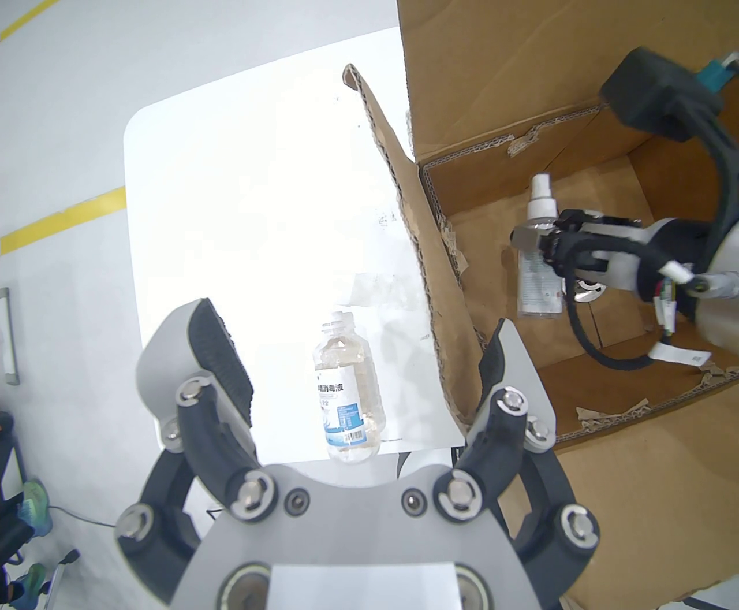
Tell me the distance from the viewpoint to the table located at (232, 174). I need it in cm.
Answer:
Approximately 40.4 cm.
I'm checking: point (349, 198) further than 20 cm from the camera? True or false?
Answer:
True
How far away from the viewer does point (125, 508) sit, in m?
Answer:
1.097 m, roughly.
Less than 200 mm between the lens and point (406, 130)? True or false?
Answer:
False
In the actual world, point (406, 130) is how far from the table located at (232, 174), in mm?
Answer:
The distance is about 260 mm.
